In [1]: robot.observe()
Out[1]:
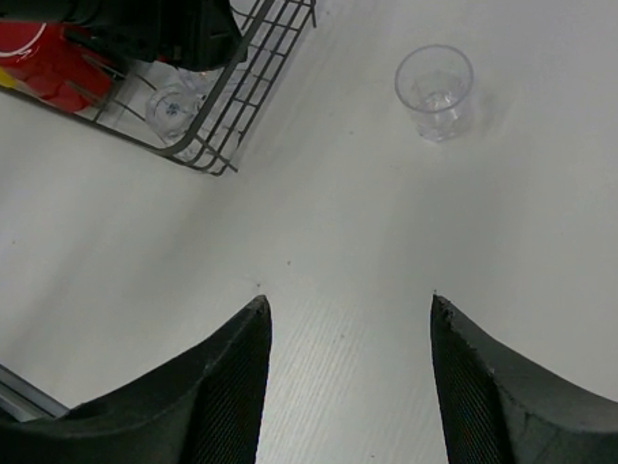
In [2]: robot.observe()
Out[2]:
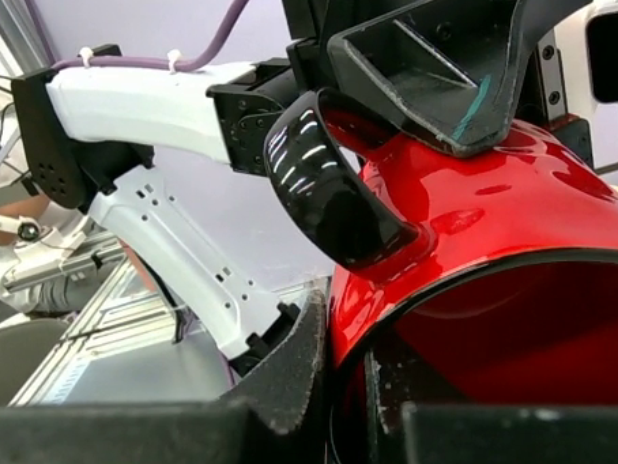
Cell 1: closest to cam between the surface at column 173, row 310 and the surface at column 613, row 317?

the surface at column 613, row 317

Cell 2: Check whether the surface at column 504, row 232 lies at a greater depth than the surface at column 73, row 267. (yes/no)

no

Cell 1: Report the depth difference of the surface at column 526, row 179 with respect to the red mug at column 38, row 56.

-7.1 cm

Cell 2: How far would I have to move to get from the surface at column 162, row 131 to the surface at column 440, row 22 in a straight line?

25.5 cm

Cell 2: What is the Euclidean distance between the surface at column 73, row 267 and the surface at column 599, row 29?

132.6 cm

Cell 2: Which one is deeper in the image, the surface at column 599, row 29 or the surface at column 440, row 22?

the surface at column 599, row 29

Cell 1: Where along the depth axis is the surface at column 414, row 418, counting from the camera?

41.5 cm

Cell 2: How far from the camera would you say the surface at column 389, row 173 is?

13.9 cm

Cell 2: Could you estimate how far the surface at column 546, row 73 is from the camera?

21.0 cm

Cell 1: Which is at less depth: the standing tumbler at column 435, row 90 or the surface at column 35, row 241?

the standing tumbler at column 435, row 90

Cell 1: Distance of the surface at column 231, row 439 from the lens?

9.9 cm

